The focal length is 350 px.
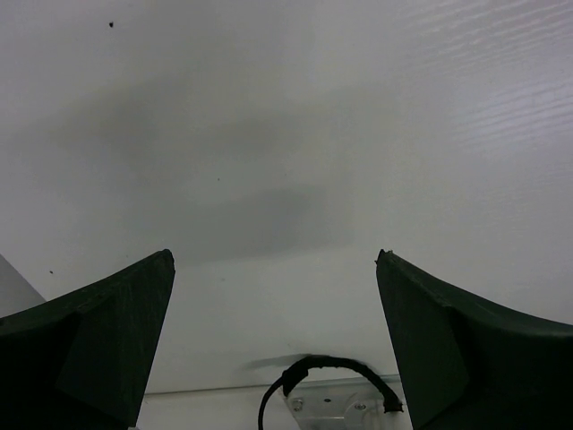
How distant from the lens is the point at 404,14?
0.521ft

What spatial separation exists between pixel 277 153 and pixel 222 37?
0.067 metres

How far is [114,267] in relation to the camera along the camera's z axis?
0.273m

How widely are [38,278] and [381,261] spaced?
0.288 metres

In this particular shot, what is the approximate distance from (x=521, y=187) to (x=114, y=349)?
216mm

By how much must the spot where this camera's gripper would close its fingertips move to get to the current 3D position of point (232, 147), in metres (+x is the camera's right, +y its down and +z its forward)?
(-0.027, -0.058, 0.056)

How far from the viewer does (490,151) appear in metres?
0.190

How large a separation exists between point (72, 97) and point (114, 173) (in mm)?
49

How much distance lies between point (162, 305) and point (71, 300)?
0.048m

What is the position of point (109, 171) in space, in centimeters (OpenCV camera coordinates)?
(-11.5, -2.8, 22.3)

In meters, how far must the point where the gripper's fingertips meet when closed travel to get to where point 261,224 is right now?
0.087

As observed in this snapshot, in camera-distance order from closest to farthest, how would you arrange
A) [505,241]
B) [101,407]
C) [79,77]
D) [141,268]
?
[101,407], [141,268], [79,77], [505,241]

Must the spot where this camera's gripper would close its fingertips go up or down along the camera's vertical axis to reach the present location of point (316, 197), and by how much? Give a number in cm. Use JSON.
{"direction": "up", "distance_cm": 3.0}

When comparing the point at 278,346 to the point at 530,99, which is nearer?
the point at 530,99

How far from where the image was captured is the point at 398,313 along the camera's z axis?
0.393 feet

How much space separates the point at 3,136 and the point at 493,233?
0.312m

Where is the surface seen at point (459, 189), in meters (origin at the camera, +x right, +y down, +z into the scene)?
(0.100, -0.015, 0.205)

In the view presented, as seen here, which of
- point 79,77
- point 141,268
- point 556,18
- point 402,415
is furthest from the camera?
point 402,415

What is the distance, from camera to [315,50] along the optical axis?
0.171 meters

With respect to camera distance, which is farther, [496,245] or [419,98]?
[496,245]

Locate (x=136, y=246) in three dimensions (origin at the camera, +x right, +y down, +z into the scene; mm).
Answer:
(-113, 23, 258)

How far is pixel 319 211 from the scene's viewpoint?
224 mm

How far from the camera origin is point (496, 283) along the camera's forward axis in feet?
0.791

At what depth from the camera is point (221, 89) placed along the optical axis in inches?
7.34

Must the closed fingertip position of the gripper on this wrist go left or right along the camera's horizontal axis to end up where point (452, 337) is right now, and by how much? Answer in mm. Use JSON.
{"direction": "right", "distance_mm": 45}

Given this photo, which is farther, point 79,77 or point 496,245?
point 496,245

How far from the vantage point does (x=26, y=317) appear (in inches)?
3.14
